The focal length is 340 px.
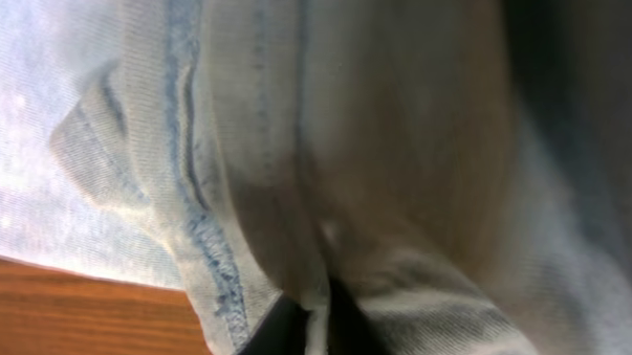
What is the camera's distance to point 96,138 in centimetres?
8.0

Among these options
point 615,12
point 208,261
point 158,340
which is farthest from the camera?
point 158,340

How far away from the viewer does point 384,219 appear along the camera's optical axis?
8.0 cm

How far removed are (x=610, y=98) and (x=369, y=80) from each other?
4.3cm

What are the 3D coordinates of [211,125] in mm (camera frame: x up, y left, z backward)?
(12, 23, -75)

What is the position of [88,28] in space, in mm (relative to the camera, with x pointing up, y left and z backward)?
(29, 45, -65)

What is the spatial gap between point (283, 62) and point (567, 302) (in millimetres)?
94

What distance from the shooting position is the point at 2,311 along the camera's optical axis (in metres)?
0.148

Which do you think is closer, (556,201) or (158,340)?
(556,201)

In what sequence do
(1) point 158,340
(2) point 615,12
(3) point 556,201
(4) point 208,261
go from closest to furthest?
(2) point 615,12, (3) point 556,201, (4) point 208,261, (1) point 158,340

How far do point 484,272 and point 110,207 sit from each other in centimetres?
10.0

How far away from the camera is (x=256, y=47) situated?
0.210 ft

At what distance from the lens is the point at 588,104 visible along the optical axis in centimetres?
6.2

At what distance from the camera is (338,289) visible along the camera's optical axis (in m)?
0.083

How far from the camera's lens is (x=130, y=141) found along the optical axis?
7.8cm

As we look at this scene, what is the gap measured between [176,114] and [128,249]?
52mm

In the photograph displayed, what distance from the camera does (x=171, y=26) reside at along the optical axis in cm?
6.4

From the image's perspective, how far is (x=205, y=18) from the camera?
0.062 metres

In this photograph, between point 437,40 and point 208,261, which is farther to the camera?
point 208,261

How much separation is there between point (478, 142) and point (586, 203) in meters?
0.029

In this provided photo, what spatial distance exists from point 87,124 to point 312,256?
6.3 centimetres

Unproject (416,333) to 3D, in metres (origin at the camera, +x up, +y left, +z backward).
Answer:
(-0.045, -0.029, -0.099)

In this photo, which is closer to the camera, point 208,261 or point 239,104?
point 239,104
